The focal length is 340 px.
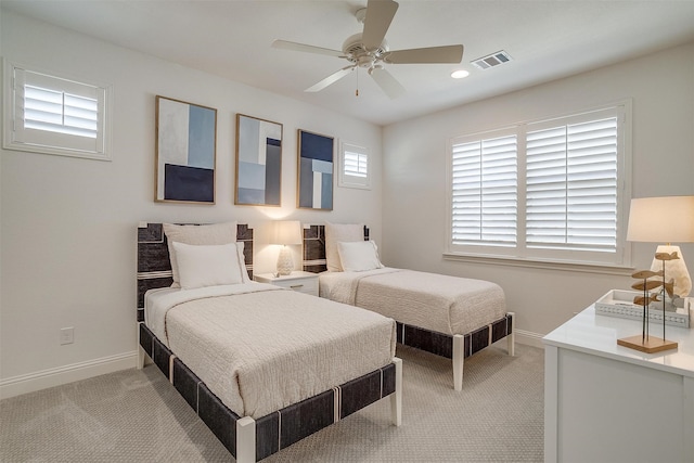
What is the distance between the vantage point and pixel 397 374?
6.97 feet

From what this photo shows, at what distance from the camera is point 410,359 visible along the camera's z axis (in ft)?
10.7

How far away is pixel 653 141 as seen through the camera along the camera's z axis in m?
2.90

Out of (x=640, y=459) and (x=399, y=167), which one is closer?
(x=640, y=459)

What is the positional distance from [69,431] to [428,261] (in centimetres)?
379

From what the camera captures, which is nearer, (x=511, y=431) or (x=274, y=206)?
(x=511, y=431)

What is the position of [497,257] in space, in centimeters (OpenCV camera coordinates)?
(170, 29, 386)

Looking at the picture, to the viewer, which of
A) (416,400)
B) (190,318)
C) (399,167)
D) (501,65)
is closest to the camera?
(190,318)

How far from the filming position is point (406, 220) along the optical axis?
15.8 feet

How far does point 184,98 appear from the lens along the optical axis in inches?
127

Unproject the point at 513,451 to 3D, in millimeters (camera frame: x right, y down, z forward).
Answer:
(931, 1231, 1907)

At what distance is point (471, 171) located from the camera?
4090 mm

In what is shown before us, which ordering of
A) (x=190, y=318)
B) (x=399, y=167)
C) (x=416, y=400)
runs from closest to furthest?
(x=190, y=318)
(x=416, y=400)
(x=399, y=167)

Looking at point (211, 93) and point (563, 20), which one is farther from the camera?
point (211, 93)

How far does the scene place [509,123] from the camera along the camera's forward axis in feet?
12.3

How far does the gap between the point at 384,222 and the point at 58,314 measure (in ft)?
12.6

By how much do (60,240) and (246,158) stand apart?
1743 mm

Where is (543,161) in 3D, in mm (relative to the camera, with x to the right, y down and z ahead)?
(2021, -724, 3502)

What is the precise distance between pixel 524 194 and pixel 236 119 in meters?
3.14

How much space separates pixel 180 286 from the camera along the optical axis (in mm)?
2910

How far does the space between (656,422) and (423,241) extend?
3.42 metres

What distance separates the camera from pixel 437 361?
321cm

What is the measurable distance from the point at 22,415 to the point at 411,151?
4562mm
